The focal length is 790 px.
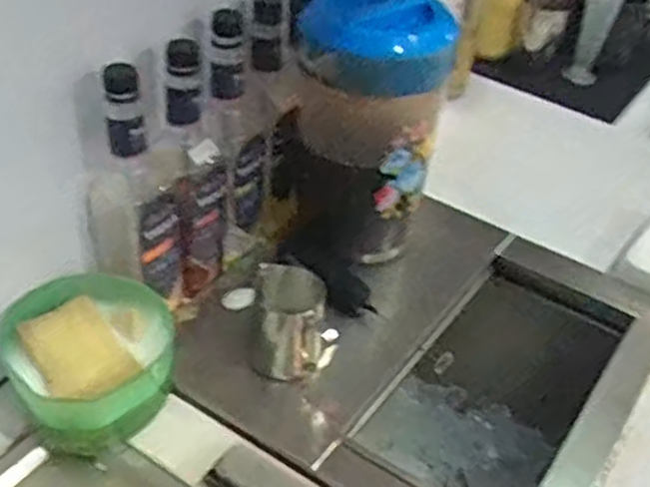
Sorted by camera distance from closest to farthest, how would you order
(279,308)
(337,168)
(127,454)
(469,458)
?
(127,454) → (279,308) → (337,168) → (469,458)

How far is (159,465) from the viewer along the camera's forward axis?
672 mm

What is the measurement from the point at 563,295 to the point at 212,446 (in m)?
0.440

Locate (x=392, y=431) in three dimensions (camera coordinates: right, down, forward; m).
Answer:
(0.093, 0.258, 1.064)

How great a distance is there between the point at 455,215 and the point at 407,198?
0.511ft

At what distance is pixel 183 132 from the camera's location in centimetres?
75.6

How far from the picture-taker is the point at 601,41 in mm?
1284

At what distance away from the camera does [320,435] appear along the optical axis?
0.736 meters

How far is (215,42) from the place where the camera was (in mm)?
772

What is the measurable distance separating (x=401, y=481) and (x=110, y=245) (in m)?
0.357

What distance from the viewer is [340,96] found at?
2.528 feet

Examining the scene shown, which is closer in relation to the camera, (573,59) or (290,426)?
(290,426)

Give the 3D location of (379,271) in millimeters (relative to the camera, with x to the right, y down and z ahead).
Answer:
(60, 33, 880)

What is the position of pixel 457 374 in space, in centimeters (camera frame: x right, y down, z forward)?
(17.0, 17.0, 101.2)

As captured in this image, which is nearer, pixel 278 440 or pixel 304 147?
pixel 278 440

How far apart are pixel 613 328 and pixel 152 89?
550 mm

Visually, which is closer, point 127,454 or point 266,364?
point 127,454

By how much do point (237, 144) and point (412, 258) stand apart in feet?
1.066

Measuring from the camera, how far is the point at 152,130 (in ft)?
2.460

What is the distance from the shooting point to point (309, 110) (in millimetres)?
804

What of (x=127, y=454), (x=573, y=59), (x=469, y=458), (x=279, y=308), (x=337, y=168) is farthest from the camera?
(x=573, y=59)

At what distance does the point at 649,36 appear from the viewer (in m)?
1.376

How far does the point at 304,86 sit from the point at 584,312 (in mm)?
401
